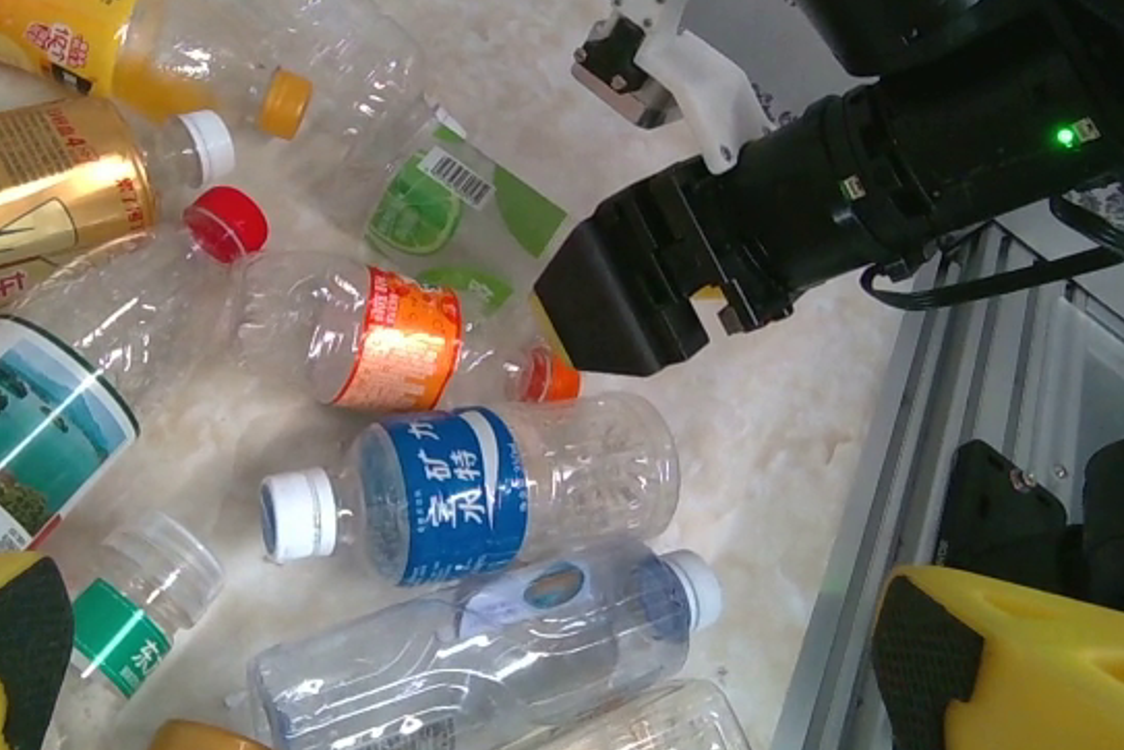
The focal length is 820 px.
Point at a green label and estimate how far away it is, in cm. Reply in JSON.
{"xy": [121, 643], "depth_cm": 24.1}
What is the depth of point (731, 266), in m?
0.271
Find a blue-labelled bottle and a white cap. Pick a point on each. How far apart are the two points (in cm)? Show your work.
Blue-labelled bottle: at (444, 494), depth ≈ 28.2 cm
White cap: at (297, 498), depth ≈ 27.9 cm
Gap in the image plane ≈ 5.0 cm
Depth gap = 28.2 − 27.9 = 0.3 cm
Straight-line distance = √(gap in the image plane² + depth gap²) = √(5.0² + 0.3²) = 5.0 cm
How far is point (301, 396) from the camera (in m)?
0.348
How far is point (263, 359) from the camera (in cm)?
32.5
